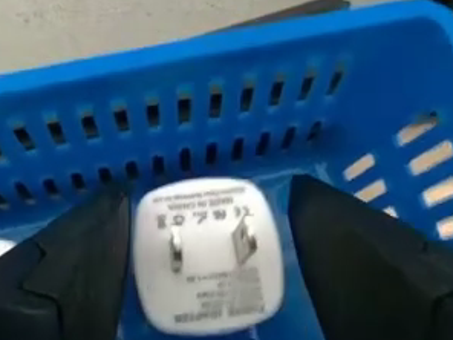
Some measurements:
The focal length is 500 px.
Am I right that the white plug adapter is wider than 0.07 m? Yes or no?

No.

Guess how far the blue tray is from the lens. Answer in meters.

About 0.101 m.

Distance of the white plug adapter from the lens, in meters?

About 0.100 m.

